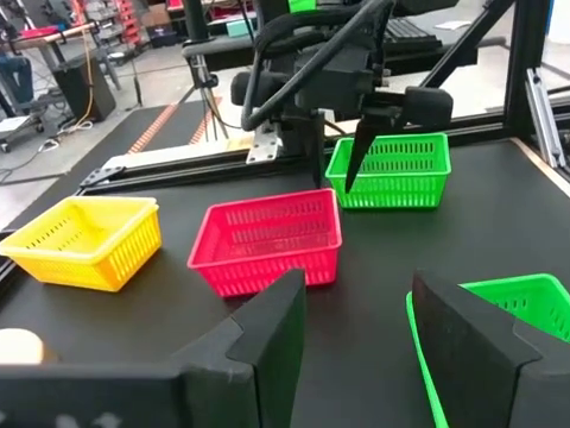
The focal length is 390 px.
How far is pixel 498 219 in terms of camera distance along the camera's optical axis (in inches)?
17.27

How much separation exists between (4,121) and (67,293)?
13.179 feet

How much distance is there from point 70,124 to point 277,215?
12.718ft

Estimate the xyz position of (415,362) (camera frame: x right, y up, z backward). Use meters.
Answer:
(0.113, -0.129, -0.323)

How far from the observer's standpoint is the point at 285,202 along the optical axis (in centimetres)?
47.3

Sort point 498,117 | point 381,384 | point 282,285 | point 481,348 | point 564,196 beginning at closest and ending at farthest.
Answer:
1. point 481,348
2. point 282,285
3. point 381,384
4. point 564,196
5. point 498,117

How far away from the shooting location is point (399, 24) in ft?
3.33

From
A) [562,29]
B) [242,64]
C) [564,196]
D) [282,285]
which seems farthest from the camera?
[562,29]

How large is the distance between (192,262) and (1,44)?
4235mm

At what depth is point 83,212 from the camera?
0.56 m

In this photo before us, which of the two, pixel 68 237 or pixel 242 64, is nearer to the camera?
pixel 68 237

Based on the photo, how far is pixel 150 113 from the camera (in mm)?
3634

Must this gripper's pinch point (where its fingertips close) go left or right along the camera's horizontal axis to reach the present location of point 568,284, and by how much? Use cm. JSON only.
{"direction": "right", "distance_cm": 25.2}

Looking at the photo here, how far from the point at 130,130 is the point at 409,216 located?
3306mm

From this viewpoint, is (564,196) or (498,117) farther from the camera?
(498,117)

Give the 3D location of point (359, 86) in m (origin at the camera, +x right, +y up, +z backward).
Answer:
(0.054, 0.093, -0.277)

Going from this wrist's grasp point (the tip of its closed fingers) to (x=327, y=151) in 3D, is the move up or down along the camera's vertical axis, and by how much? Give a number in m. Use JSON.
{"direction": "up", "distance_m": 0.123}

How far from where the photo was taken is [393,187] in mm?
478

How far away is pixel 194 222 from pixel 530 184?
46.6 cm

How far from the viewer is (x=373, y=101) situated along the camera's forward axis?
0.32m

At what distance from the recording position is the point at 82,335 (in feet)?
1.39

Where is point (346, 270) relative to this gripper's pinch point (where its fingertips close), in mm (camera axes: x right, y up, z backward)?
(47, -43, -319)

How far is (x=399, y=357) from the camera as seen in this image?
329 millimetres

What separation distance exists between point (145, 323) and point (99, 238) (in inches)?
7.83

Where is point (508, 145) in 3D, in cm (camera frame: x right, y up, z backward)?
(35.7, 10.9, -57.9)

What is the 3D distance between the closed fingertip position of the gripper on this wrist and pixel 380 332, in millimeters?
273
